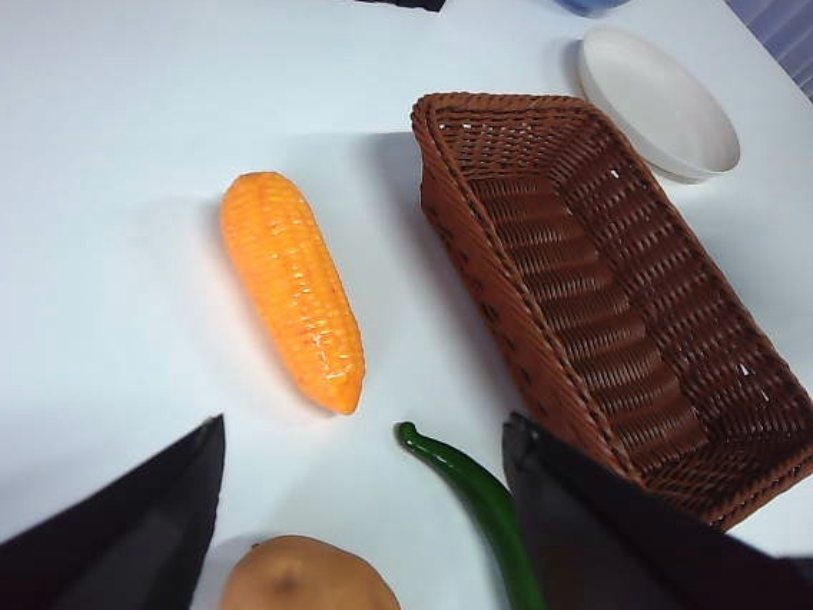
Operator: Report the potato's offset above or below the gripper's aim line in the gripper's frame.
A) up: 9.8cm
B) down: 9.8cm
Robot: B
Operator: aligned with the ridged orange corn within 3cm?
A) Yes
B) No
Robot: B
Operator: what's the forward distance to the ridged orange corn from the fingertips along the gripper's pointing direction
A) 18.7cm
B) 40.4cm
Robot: A
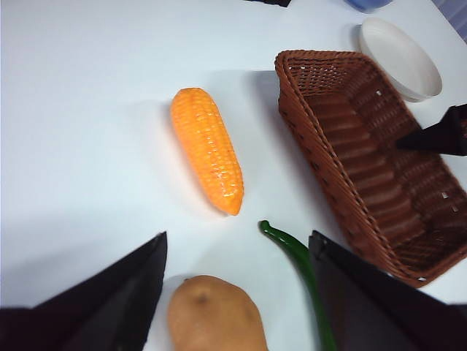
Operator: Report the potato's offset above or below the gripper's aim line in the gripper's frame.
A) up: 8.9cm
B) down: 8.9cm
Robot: B
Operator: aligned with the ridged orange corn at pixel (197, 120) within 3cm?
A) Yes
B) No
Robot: B
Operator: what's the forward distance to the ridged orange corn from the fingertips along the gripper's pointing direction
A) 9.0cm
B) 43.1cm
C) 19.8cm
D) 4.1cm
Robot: C
